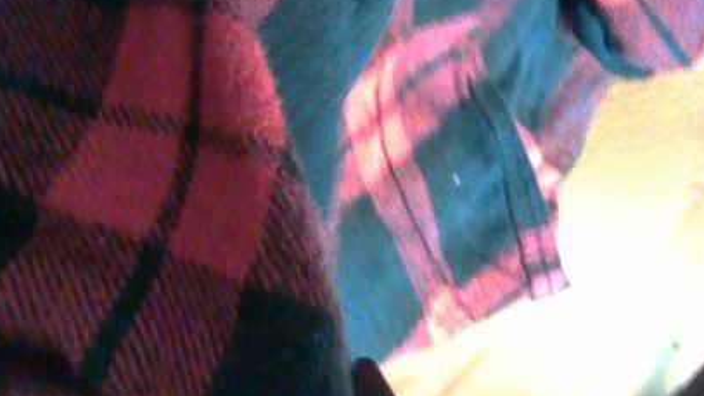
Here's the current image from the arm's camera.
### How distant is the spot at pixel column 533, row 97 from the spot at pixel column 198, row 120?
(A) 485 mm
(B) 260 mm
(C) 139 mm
C

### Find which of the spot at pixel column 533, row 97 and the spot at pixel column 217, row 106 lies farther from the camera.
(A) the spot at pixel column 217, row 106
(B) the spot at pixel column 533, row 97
B

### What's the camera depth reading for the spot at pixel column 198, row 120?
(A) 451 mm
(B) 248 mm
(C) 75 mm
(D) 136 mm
C

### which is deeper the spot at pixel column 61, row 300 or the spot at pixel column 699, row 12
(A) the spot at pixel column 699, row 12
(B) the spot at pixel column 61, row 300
A

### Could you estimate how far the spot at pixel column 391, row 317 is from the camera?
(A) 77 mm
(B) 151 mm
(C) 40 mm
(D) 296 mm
B

